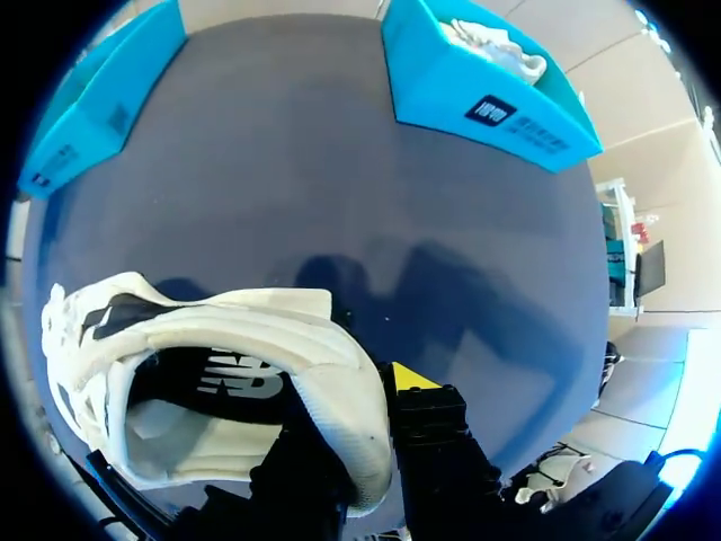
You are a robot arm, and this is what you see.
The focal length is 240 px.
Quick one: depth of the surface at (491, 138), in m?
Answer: The depth is 0.280m.
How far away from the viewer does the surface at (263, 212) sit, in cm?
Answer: That's 21.3cm.
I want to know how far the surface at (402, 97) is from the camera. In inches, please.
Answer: That's 9.1in.
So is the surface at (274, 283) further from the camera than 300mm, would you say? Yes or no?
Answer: No
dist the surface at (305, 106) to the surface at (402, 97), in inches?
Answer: Roughly 4.7in in a straight line.
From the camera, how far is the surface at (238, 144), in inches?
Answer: About 8.0in.
